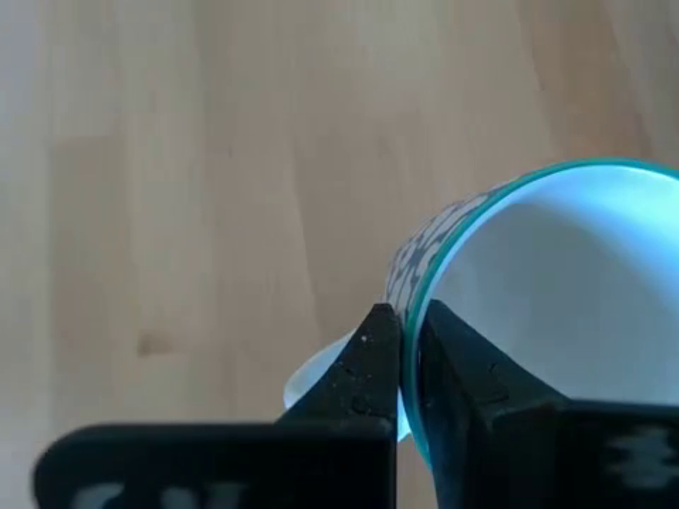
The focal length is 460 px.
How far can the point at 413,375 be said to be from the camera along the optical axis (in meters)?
0.089

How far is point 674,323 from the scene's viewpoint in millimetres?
118

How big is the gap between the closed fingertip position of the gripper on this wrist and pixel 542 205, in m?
0.059

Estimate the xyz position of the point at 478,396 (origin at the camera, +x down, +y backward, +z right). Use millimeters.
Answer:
(20, -64, 20)

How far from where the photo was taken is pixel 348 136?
0.254 metres

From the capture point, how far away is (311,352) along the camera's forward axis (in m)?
0.230

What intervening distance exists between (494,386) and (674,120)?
25.0 cm

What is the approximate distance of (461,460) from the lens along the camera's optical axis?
2.60 inches

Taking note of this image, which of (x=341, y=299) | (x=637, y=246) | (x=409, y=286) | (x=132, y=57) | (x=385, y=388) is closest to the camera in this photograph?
(x=385, y=388)

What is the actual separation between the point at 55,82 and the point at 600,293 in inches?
12.12

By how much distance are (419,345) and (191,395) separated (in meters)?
0.175

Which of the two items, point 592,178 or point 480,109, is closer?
point 592,178

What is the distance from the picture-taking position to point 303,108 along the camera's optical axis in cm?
26.0

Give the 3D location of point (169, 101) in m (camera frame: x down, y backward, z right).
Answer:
(-0.089, -0.269, -0.098)

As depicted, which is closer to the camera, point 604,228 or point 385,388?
point 385,388

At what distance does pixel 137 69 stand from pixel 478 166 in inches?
8.09

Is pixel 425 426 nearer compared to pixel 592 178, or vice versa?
pixel 425 426

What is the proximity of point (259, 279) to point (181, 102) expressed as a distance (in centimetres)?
11.5

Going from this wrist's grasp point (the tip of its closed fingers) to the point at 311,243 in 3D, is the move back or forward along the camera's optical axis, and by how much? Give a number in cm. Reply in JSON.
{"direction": "forward", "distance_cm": 13.4}

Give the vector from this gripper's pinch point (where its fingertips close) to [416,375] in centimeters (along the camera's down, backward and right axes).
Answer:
(0.5, 2.1, 0.1)

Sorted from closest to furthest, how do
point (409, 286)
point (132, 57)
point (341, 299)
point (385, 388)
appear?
point (385, 388)
point (409, 286)
point (341, 299)
point (132, 57)

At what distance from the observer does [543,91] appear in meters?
0.250

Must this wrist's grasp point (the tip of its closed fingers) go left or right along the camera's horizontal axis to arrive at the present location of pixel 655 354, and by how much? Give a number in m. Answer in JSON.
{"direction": "right", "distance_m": 0.072}

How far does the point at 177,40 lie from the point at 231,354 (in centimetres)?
18.8

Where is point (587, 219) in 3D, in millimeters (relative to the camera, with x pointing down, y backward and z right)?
(-10, -128, 70)

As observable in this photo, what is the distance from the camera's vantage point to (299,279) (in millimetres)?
239

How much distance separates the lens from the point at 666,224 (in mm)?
112
